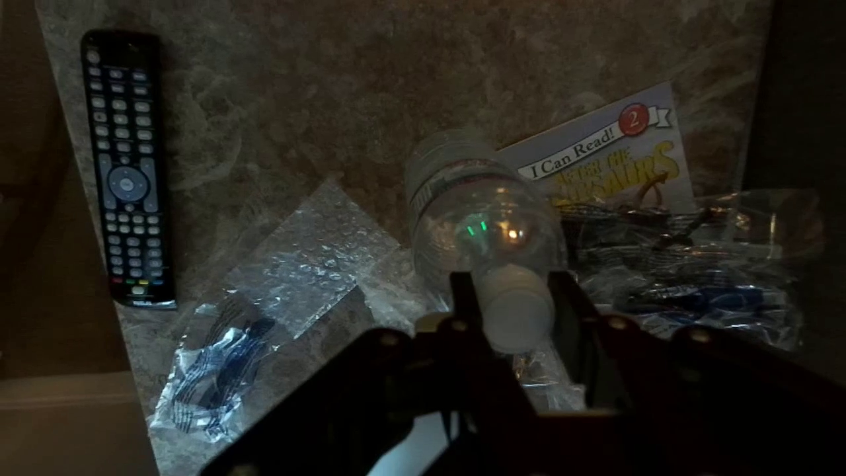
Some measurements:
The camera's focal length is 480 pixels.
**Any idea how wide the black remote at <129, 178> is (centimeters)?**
4.8 cm wide.

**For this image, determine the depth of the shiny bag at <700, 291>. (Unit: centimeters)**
Maybe 38.5 cm.

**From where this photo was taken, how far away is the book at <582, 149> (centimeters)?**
Maybe 39.7 cm.

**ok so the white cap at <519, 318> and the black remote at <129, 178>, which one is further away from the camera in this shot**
The black remote sits farther back.

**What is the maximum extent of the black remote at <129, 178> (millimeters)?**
It comes to about 209 mm.

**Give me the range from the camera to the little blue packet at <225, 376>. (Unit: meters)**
Roughly 0.410 m.

